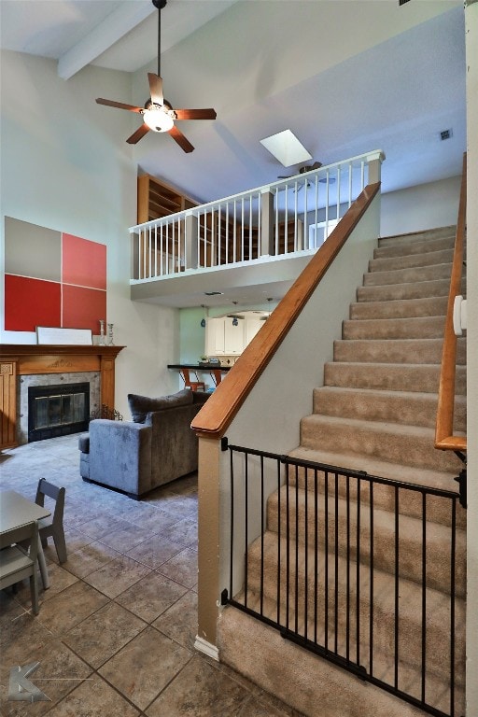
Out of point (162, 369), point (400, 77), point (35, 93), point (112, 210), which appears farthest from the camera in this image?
point (162, 369)

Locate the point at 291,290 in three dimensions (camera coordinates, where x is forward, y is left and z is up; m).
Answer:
(2.37, -0.38, 0.48)

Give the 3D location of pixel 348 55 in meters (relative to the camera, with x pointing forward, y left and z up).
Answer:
(3.90, -1.29, 3.55)

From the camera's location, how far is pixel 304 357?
2381mm

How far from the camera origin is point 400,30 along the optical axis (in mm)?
3572

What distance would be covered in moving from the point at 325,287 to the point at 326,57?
340 cm

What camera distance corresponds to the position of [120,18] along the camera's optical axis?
4.48 metres

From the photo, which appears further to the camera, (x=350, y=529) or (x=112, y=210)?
(x=112, y=210)

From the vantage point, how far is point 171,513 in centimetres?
288

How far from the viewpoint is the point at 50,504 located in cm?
300

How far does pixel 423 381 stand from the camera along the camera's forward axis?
2.29m

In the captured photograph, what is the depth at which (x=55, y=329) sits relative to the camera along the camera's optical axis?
17.5 feet

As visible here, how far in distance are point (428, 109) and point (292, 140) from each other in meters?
2.00

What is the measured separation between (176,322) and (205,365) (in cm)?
130

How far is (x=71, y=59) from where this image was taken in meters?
5.00

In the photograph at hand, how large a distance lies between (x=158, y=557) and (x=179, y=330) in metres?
6.31

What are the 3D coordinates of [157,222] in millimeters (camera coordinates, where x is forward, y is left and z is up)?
(6215, 1523, 2533)

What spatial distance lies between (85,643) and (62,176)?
6133 millimetres

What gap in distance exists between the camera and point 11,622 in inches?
67.0

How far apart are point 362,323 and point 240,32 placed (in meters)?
4.79

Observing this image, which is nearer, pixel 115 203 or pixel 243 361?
pixel 243 361

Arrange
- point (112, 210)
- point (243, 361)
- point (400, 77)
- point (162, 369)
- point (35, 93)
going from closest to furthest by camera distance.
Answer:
point (243, 361)
point (400, 77)
point (35, 93)
point (112, 210)
point (162, 369)
